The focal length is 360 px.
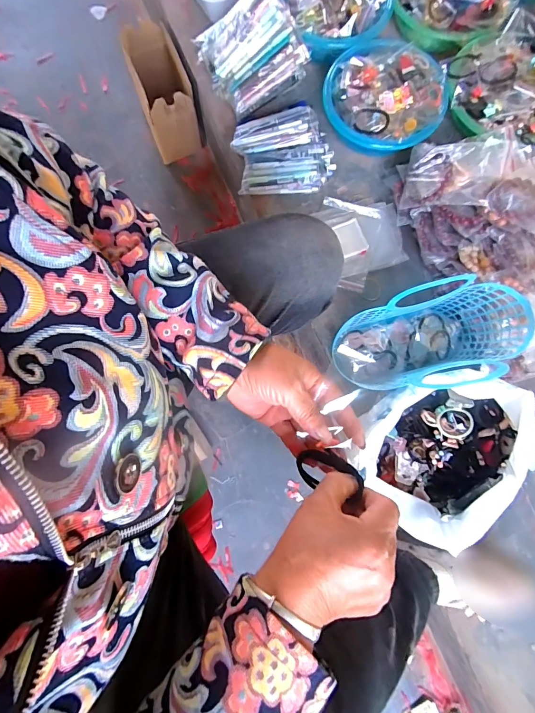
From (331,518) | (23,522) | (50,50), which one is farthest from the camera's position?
(50,50)

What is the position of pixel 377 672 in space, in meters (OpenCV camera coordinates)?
(0.121, 0.350, 0.414)

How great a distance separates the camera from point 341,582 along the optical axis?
0.823ft

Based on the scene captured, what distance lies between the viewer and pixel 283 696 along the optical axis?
0.23 m

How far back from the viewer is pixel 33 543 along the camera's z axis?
5.63 inches

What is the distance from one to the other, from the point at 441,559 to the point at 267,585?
440 mm

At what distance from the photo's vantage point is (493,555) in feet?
1.90

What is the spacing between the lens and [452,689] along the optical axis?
787mm

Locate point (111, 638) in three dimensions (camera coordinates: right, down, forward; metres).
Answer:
(-0.096, 0.172, 0.220)

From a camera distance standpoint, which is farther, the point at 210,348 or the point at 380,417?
the point at 380,417

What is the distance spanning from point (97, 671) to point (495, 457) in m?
0.60

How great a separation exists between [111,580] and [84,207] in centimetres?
26.0

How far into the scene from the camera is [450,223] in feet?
2.06

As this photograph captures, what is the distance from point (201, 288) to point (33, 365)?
0.15 m

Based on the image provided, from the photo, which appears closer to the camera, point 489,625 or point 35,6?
point 489,625

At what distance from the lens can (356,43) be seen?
66.2 centimetres

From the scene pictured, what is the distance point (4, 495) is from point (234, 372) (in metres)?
0.18

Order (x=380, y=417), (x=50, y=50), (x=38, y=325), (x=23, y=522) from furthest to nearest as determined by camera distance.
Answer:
(x=50, y=50), (x=380, y=417), (x=38, y=325), (x=23, y=522)

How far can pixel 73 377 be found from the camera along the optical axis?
0.19m

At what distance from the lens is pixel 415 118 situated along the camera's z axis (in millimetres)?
625

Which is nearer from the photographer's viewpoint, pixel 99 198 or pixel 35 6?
pixel 99 198

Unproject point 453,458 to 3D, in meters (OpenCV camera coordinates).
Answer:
(0.300, 0.164, 0.596)

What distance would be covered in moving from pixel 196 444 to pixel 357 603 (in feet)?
1.85
